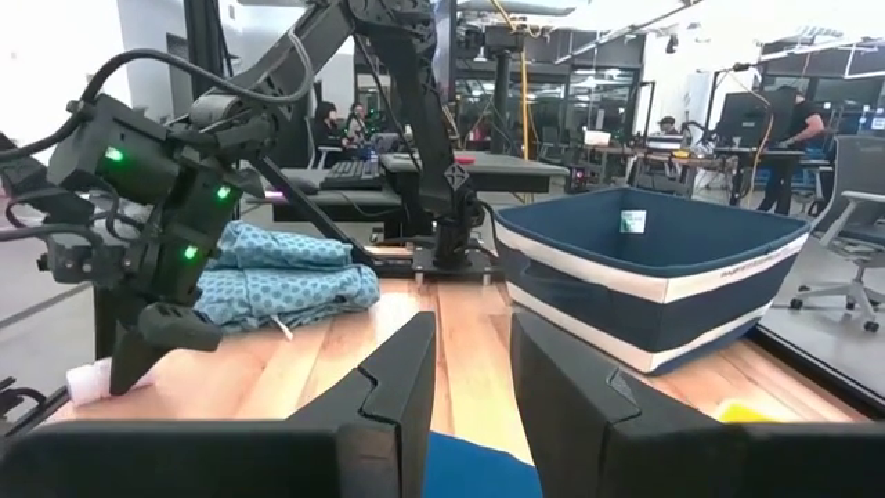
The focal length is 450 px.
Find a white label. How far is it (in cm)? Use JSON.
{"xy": [631, 216], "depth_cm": 72.0}
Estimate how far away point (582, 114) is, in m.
5.445
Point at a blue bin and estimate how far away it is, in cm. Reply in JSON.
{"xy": [658, 285], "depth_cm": 41.2}
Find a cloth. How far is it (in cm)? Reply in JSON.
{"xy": [284, 275], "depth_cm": 56.9}
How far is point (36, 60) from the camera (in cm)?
382.6
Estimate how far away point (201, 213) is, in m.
0.371
